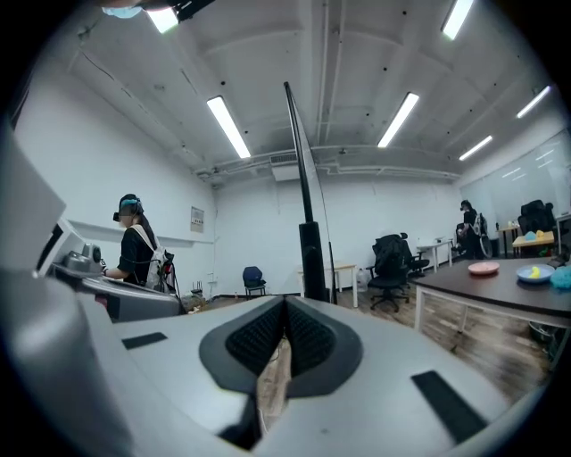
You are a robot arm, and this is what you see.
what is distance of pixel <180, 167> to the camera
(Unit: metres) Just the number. 2.24
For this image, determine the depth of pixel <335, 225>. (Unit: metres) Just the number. 3.08
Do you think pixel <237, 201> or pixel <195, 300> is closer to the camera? pixel <195, 300>
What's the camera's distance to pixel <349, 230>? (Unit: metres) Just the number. 3.03
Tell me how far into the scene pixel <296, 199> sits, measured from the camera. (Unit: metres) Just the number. 3.27
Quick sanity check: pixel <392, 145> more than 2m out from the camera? Yes
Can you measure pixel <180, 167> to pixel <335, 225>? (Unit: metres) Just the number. 3.67
